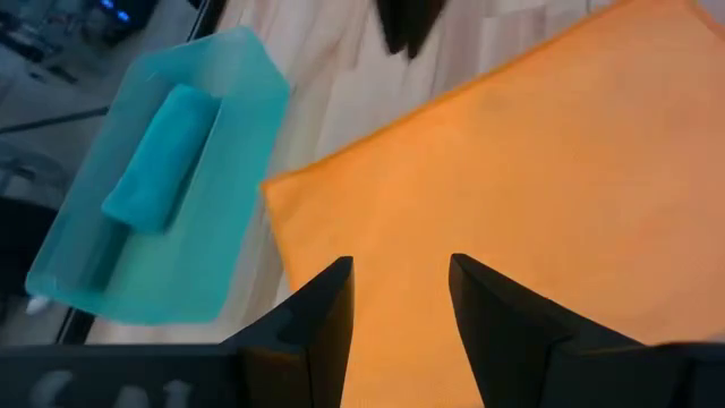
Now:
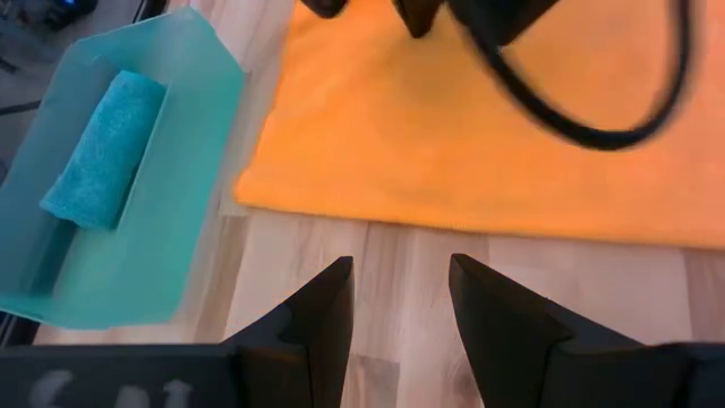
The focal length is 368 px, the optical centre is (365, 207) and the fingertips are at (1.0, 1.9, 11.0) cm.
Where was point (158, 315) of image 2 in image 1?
[202, 316]
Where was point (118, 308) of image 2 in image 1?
[169, 308]
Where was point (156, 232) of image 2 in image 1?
[206, 238]
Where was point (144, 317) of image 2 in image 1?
[189, 318]
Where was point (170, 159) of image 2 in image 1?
[221, 168]
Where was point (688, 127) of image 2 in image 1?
out of view
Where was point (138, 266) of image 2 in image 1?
[189, 269]
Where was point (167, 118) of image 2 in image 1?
[220, 130]
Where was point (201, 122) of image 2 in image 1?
[249, 134]
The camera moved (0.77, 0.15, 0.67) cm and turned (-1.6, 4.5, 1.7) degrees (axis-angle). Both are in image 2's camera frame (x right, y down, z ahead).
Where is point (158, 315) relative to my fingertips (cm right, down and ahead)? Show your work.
In image 1: (202, 316)
Lens distortion: small, but the parallax is too slight for a reliable depth
Estimated depth ≈ 26.3 cm
Right of the camera ≈ -15.0 cm
Down from the camera ≈ 7.8 cm
From the fingertips = (right, down, depth) - fingertips = (-15.0, 7.8, 26.3) - (1.0, 1.9, 11.0) = (-16.0, 5.9, 15.3) cm
Between the fingers? no
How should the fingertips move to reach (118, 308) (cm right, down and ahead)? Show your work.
In image 1: (169, 308)
Lens distortion: small, but the parallax is too slight for a reliable depth
Estimated depth ≈ 23.6 cm
Right of the camera ≈ -16.1 cm
Down from the camera ≈ 6.6 cm
From the fingertips = (right, down, depth) - fingertips = (-16.1, 6.6, 23.6) - (1.0, 1.9, 11.0) = (-17.1, 4.7, 12.6) cm
Between the fingers? no
